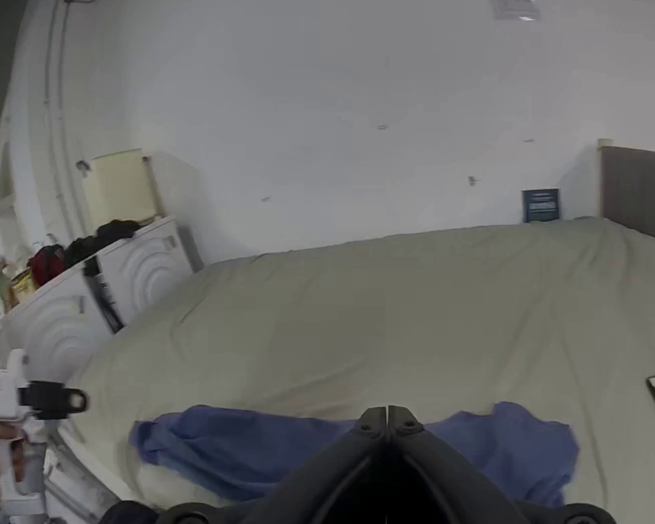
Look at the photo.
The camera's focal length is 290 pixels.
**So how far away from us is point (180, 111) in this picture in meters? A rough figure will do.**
1.4 metres

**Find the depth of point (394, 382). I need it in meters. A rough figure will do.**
0.4 metres

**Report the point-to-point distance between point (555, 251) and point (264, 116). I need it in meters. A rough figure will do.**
1.3 metres

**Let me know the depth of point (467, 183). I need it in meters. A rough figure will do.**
1.1 metres

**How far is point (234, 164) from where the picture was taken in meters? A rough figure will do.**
1.4 metres

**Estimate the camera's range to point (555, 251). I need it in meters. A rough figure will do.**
0.6 metres

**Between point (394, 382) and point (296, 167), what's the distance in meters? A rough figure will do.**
1.1 metres

